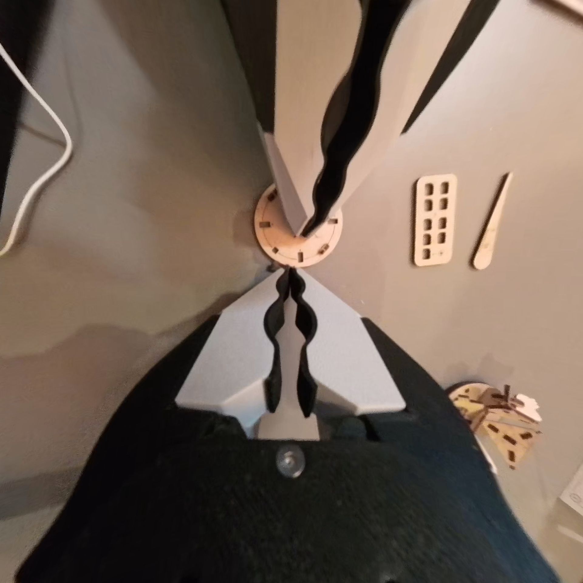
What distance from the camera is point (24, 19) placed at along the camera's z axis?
0.112 metres

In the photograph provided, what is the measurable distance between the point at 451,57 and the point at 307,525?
5.52 inches

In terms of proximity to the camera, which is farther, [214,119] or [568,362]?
[568,362]

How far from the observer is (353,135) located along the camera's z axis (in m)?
0.100

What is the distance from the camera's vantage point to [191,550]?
0.039 metres

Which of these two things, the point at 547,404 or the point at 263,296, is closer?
the point at 263,296

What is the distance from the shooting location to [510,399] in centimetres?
16.4

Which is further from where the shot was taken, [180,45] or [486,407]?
[486,407]

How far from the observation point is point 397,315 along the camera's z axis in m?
0.169

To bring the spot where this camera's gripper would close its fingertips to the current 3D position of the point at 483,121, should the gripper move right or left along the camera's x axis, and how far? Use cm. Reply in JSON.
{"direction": "right", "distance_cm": 11.3}

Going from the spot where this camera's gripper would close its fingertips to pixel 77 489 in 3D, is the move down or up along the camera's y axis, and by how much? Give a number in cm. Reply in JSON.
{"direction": "down", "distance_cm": 5.4}

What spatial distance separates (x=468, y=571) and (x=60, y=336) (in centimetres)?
20.6

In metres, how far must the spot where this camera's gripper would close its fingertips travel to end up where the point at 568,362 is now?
0.231

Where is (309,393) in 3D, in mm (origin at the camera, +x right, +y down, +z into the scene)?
(6, 31, 74)

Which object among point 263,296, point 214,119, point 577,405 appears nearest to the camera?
point 263,296

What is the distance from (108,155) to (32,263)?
0.077 meters

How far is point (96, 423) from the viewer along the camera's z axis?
0.168 m

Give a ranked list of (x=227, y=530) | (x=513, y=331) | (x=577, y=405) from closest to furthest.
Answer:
(x=227, y=530) → (x=513, y=331) → (x=577, y=405)

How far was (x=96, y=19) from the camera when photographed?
4.61 inches

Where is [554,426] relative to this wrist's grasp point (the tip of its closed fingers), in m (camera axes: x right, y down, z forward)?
(0.221, 0.128, 0.053)

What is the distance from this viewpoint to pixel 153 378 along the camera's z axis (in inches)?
2.79

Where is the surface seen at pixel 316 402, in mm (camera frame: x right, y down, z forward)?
(7, 33, 72)

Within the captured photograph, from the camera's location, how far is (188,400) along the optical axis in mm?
65

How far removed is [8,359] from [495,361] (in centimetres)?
33.2

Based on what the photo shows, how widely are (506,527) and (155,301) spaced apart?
0.168m

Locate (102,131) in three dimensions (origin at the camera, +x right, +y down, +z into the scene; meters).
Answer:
(-0.099, -0.084, 0.128)

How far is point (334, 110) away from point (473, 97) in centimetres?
9.7
